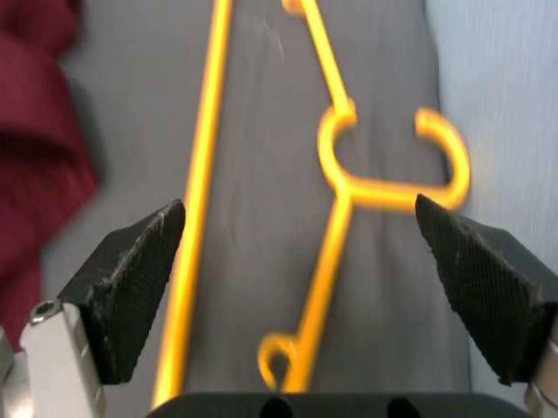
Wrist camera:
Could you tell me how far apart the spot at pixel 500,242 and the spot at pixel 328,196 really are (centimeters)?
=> about 14.1 centimeters
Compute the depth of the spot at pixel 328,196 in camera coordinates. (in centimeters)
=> about 22.4 centimeters
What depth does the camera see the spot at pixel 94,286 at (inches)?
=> about 2.9 inches
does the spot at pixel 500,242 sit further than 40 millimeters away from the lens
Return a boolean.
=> true
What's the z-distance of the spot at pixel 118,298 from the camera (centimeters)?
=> about 7.9 centimeters
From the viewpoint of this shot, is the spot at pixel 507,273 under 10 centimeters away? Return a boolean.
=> true
